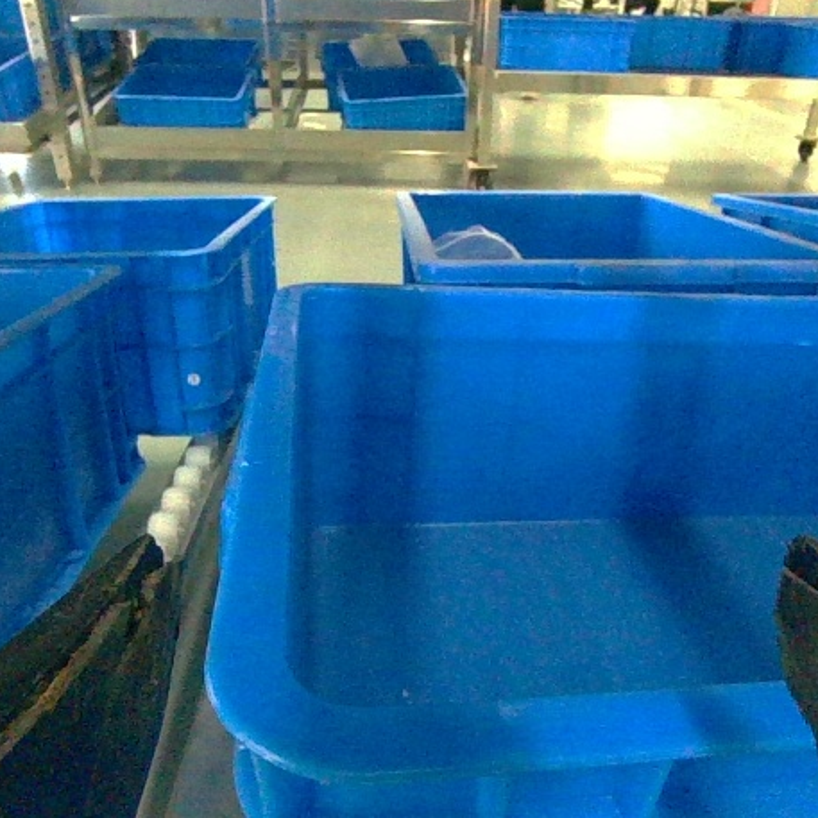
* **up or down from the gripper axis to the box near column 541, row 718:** down
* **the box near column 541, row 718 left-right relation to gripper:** right
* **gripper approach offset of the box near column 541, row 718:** 1.5cm
